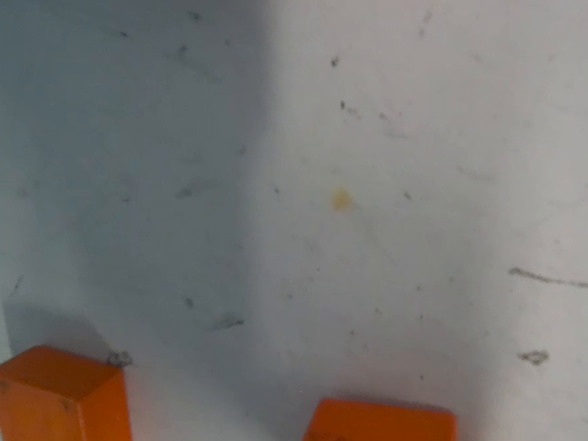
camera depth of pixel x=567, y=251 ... 3 inches
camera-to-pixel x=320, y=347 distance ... 4 inches
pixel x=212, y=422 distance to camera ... 4 inches
